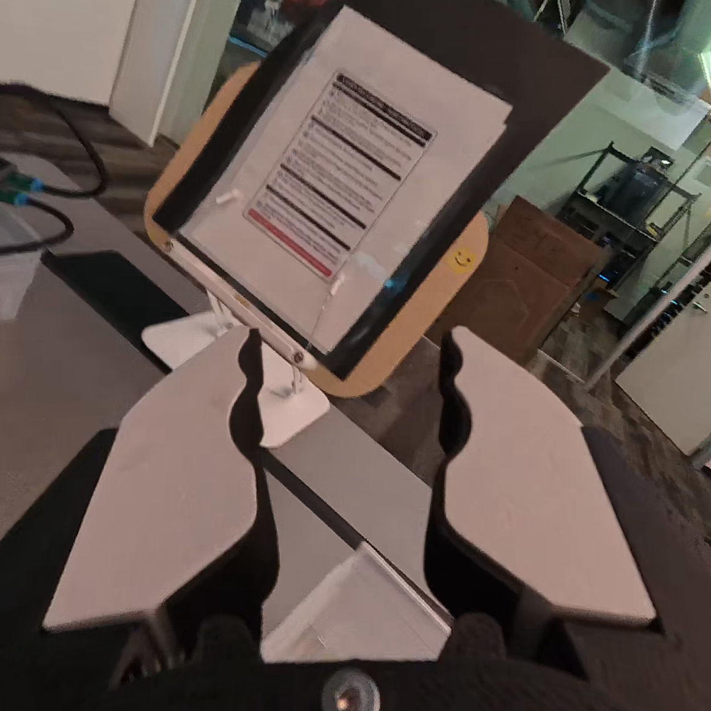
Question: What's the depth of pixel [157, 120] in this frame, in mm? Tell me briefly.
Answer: Looks like 3227 millimeters.

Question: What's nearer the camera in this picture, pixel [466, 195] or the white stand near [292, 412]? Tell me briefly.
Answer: Closer: pixel [466, 195]

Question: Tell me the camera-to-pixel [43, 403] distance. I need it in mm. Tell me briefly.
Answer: Roughly 469 millimeters.

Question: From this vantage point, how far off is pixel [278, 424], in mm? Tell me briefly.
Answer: Maybe 609 millimeters.

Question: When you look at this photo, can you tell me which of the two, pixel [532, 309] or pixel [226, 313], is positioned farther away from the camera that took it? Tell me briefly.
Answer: My answer is pixel [532, 309].

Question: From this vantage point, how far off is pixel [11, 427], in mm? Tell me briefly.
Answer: 435 millimeters, roughly.

